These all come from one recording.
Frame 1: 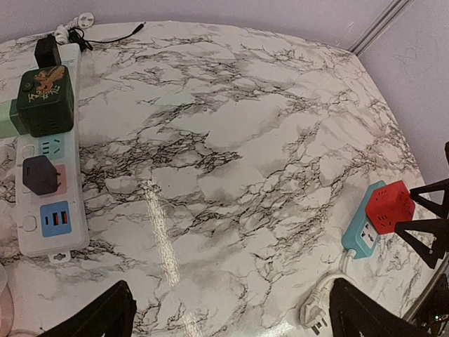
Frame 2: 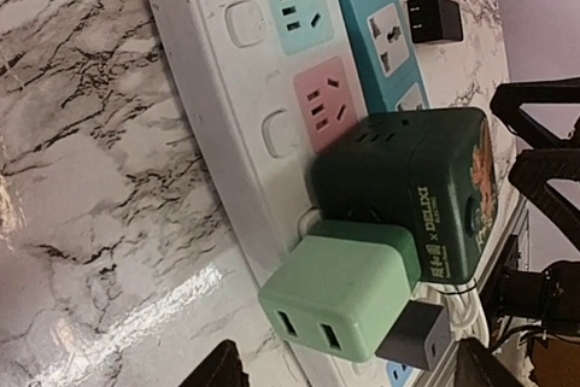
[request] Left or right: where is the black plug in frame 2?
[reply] Right
